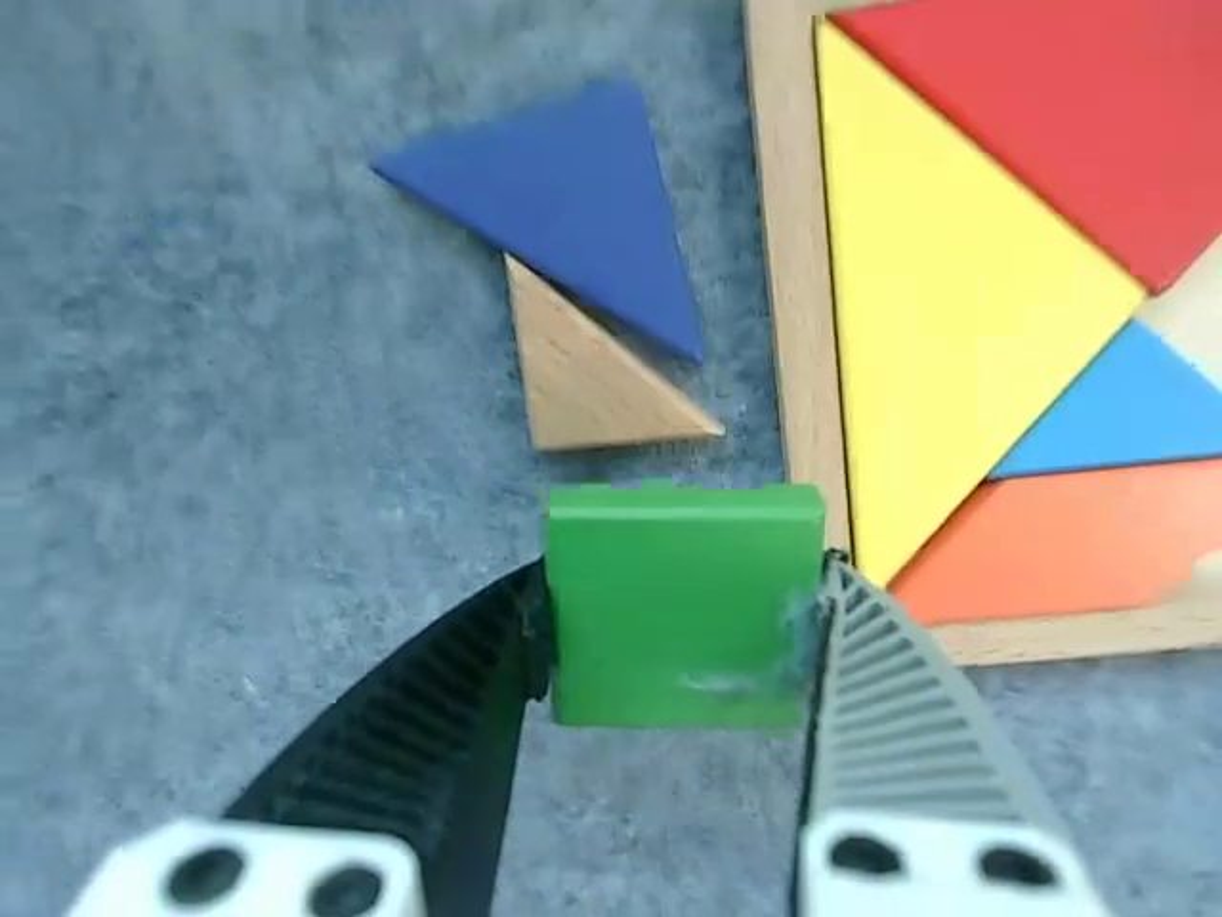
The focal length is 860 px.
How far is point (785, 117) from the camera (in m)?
0.137
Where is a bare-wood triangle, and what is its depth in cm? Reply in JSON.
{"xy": [583, 384], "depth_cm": 14.9}
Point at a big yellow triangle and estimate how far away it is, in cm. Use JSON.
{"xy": [936, 344], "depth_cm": 14.2}
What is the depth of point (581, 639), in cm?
12.0
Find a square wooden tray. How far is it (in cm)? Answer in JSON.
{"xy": [781, 289], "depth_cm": 14.3}
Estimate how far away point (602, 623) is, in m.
0.119
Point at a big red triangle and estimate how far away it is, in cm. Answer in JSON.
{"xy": [1032, 98], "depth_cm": 13.4}
